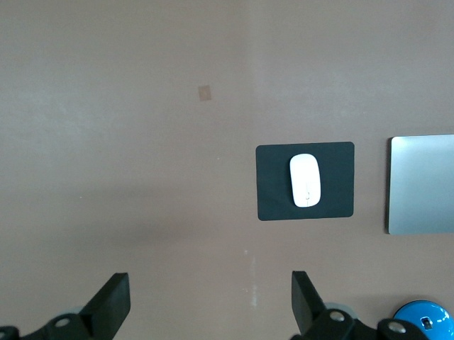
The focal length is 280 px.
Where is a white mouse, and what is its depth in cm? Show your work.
Position in the image: (305, 173)
Endpoints: (302, 153), (308, 206)
Apparent size = sqrt((308 - 302)**2 + (206 - 153)**2) = 53 px
Physical size ~ 11.3 cm
Depth = focal length * physical size / apparent size = 280 * 11.3 / 53 = 59.7 cm
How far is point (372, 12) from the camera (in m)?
0.541
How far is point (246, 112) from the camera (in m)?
0.568
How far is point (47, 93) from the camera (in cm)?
56.3
